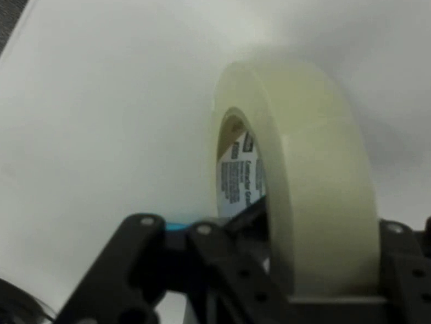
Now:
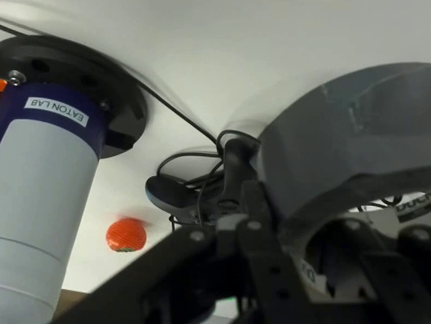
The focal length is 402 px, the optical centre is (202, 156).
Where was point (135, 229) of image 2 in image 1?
out of view
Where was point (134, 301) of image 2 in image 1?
on the gripper
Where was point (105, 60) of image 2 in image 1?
[19, 294]
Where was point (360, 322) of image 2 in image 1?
on the gripper
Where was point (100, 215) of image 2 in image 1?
out of view
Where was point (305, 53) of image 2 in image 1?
out of view
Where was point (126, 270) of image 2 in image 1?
on the gripper
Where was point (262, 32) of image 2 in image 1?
hidden
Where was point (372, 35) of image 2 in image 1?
out of view
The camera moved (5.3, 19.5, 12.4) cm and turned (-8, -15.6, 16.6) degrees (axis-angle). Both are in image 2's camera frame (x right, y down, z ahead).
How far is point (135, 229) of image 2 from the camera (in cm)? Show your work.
Same point in image 1: out of view, so can't triangulate
Estimated depth ≈ 63.8 cm
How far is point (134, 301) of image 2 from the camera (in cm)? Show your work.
Same point in image 1: it moves with the camera, so can't triangulate
Estimated depth ≈ 9.3 cm
